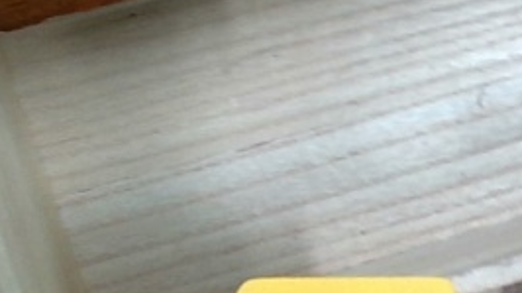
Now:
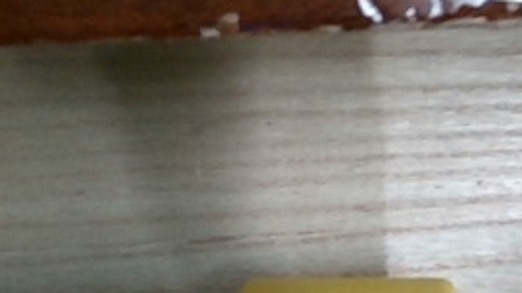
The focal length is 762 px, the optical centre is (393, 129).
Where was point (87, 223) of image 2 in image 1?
[164, 151]
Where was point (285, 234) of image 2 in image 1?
[303, 132]
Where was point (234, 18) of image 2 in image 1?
out of view
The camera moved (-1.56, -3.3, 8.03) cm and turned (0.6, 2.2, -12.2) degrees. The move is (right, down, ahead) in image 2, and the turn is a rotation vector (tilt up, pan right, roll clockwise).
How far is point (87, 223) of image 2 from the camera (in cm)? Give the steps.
Same point in image 1: (164, 151)
Lens distortion: small
Without the rotation = (164, 151) rotated by (-0.6, -2.2, 12.2) degrees = (132, 107)
Disparity in y = 107 − 223 = -116 px
Pixels from centre = 107 − 129 = -22 px
Depth = (focal length × move down − pixels from centre × move ahead) / disparity = (762 × (-3.3) − (-22) × 8.03) / (-116) = (-2514.6 − (-176.66)) / (-116) = -2337.94 / (-116) = 20.2 cm
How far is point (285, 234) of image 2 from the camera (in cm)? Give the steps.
Same point in image 1: (303, 132)
Lens distortion: small
Without the rotation = (303, 132) rotated by (-0.6, -2.2, 12.2) degrees = (274, 118)
Disparity in y = 118 − 234 = -116 px
Pixels from centre = 118 − 129 = -11 px
Depth = (focal length × move down − pixels from centre × move ahead) / disparity = (762 × (-3.3) − (-11) × 8.03) / (-116) = (-2514.6 − (-88.33)) / (-116) = -2426.27 / (-116) = 20.9 cm
